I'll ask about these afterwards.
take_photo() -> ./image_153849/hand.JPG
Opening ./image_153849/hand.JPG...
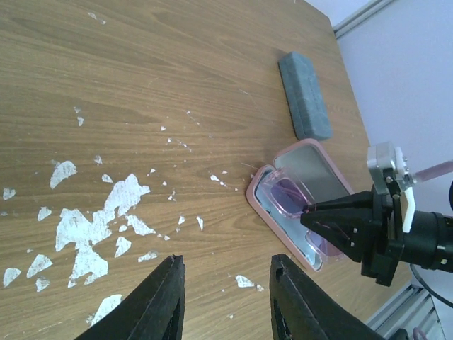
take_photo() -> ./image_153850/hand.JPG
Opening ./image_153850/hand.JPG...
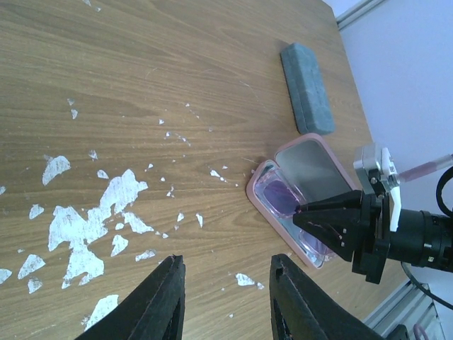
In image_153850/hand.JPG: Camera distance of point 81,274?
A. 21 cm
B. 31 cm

A

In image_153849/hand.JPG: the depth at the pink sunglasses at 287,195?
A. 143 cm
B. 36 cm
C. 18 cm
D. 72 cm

B

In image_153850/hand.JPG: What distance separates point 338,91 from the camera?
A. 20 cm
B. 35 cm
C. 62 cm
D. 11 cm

C

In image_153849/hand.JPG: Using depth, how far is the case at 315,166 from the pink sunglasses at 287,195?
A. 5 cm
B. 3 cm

A

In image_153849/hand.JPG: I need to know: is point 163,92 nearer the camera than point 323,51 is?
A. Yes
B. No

A

